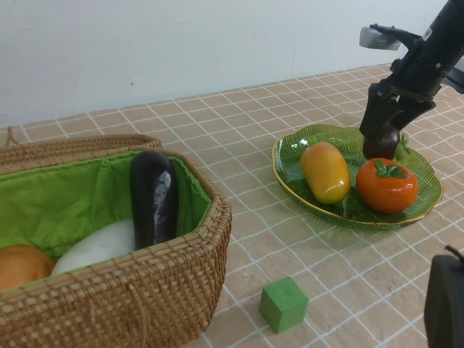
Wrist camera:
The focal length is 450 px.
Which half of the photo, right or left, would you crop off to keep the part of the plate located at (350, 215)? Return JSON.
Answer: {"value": "left"}
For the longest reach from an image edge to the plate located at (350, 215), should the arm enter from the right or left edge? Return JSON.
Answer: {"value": "left"}
